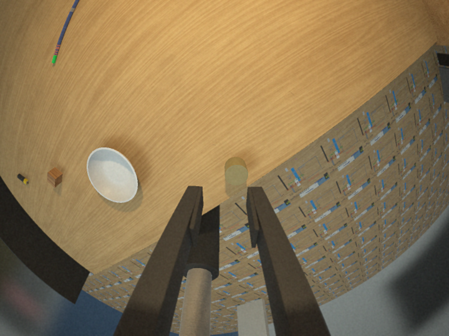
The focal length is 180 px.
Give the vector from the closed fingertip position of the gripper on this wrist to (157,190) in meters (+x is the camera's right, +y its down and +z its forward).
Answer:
(-0.110, 0.018, 0.167)

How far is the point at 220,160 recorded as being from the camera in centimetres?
26.0

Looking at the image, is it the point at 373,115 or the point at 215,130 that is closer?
the point at 215,130

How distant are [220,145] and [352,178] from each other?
59.46 inches

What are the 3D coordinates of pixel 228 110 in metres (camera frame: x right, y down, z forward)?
(0.004, -0.075, 0.228)

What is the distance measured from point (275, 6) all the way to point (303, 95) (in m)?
0.132

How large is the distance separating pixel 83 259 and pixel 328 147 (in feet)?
4.870

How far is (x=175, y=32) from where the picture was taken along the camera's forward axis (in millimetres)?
179

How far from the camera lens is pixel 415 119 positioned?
100.7 centimetres

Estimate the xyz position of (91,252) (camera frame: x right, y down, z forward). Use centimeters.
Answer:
(-38.2, 24.2, 38.0)

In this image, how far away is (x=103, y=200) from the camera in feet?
0.960

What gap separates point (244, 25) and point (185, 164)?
21.1 cm

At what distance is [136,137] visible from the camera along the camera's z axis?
0.790 ft

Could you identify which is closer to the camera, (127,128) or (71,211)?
(127,128)

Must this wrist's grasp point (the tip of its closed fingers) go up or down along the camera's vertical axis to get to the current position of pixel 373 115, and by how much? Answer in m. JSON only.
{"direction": "up", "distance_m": 0.429}

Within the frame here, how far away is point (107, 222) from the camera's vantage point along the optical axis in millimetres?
321

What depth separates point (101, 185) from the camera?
0.851 feet

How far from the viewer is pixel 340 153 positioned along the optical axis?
1.174 meters

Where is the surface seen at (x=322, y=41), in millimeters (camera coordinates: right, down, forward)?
(134, -175, 180)

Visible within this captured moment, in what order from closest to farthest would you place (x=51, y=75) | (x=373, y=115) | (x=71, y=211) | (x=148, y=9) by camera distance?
(x=148, y=9) < (x=51, y=75) < (x=71, y=211) < (x=373, y=115)

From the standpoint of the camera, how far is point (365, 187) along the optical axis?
1332 millimetres

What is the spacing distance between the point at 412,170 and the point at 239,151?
2336mm

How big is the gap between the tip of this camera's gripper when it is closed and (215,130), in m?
0.143

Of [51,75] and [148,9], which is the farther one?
[51,75]

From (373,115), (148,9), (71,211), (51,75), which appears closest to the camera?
(148,9)

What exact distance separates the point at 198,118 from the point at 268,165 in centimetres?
12.3
